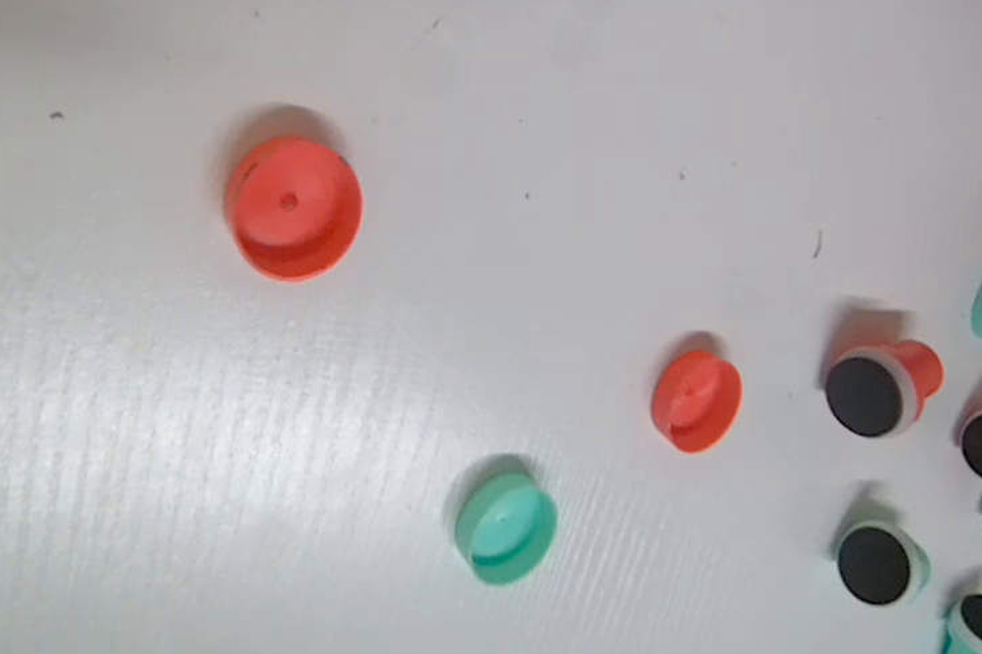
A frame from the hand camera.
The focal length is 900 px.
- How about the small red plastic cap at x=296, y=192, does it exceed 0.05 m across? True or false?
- False.
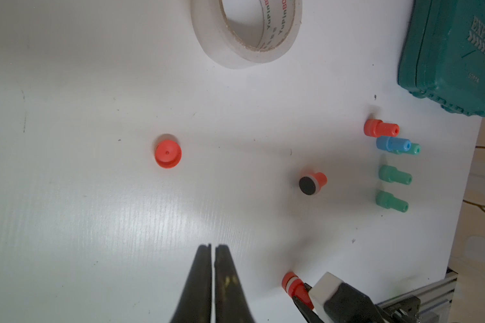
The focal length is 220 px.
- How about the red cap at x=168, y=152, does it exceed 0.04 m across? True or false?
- False.
